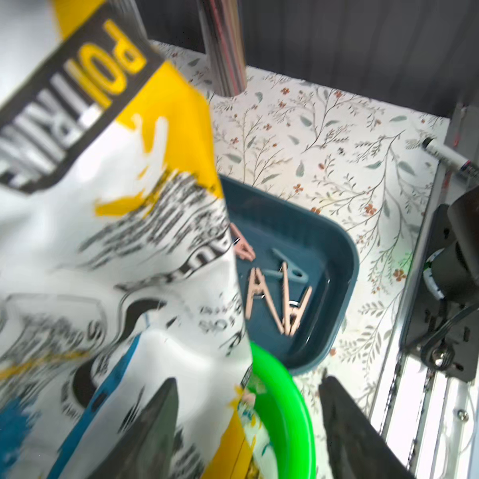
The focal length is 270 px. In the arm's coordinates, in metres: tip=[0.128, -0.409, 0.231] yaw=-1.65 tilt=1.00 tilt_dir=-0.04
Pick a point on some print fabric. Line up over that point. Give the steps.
Print fabric: at (73, 249)
Where the gripper would land: (260, 400)
Offset right in the picture ≈ -0.055 m
Offset up in the picture ≈ 0.039 m
Picture right, in the arm's axes = (cos(yaw), sin(yaw)) = (cos(-1.65), sin(-1.65)) = (-0.079, -0.997)
Picture up, in the arm's axes = (-sin(yaw), cos(yaw)) = (0.997, -0.079)
Move = offset right * picture right + offset up * picture up = -0.055 * (-0.079, -0.997) + 0.039 * (0.997, -0.079) = (0.043, 0.052) m
Goal = tip + move = (0.128, -0.409) + (0.043, 0.052) = (0.171, -0.357) m
Distance to move = sqrt(0.043^2 + 0.052^2) = 0.067 m
Lined up before the move (within 0.02 m)? 0.067 >= 0.02, so no
